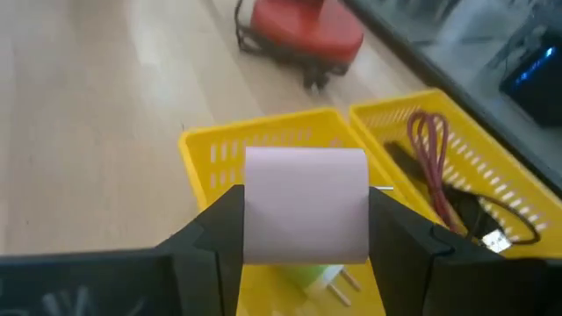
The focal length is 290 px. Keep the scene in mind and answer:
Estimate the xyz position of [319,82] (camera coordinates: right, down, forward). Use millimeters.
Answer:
(43, -82, 313)

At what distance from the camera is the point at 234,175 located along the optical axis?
0.202 m

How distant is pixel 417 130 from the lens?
27.3 cm

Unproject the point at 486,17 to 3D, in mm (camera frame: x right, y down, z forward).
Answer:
(2618, -1783, 3591)

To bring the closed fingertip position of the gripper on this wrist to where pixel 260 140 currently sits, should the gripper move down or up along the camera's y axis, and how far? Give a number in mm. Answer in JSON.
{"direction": "up", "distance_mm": 30}

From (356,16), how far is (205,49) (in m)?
0.283

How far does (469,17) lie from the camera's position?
3.482m

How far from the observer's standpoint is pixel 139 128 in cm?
23.0

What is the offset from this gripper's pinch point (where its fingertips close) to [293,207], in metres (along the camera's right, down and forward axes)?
(-0.006, -0.002, -0.015)

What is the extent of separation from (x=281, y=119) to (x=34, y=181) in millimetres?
167

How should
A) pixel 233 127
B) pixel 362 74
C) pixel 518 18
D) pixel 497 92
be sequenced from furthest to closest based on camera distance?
pixel 518 18
pixel 497 92
pixel 362 74
pixel 233 127

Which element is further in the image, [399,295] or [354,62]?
[354,62]

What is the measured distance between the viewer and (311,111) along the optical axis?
0.674ft

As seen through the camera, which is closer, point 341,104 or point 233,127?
point 233,127

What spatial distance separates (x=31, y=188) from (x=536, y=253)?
1.148ft

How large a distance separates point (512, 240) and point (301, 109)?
0.206 m

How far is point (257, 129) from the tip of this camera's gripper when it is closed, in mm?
92

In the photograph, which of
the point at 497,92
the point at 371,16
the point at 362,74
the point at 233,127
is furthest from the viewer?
the point at 497,92

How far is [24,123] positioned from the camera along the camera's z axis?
0.682 feet

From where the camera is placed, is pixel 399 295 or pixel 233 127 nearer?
pixel 399 295

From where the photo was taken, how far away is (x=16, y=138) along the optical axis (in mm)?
199

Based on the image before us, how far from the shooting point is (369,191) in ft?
0.321

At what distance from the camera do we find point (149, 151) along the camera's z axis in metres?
0.219

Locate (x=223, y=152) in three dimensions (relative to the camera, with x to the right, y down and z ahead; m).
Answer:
(-0.037, -0.003, 0.186)

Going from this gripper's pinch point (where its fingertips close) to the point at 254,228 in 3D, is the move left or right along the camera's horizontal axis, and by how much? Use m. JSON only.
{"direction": "left", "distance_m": 0.019}

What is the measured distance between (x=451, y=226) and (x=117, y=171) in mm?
255

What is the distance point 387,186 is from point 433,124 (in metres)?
0.120
